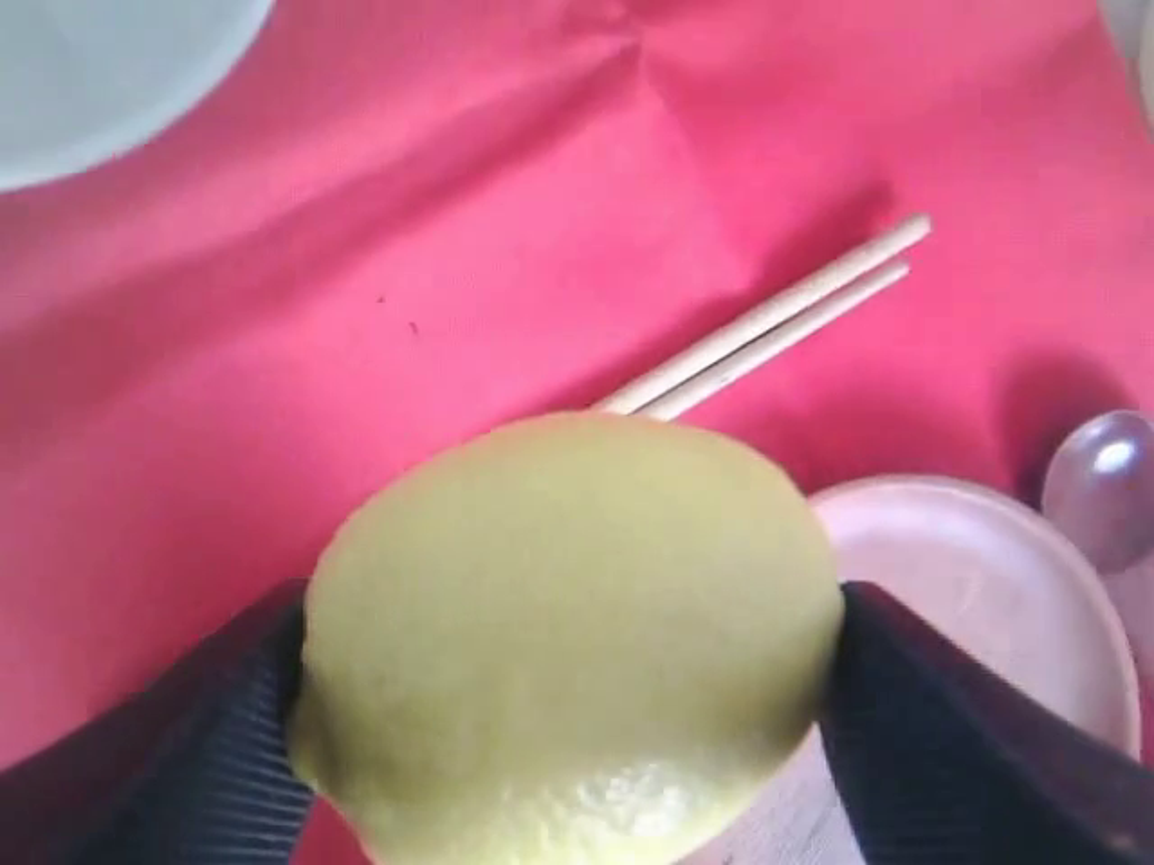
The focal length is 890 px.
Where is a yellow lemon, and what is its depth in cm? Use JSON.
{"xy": [568, 606], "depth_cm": 9.2}
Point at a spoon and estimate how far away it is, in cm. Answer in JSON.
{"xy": [1102, 489], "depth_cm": 26.3}
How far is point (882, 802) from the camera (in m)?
0.100
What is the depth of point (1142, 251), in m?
0.268
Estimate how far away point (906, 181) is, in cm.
25.4
